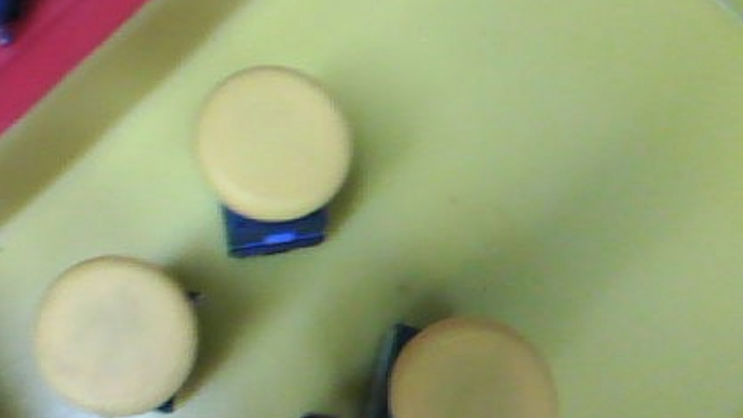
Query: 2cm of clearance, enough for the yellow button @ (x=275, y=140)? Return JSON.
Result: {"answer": false}
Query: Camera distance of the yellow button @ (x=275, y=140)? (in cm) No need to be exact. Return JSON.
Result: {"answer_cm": 21}
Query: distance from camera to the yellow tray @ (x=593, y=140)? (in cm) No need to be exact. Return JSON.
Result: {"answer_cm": 29}
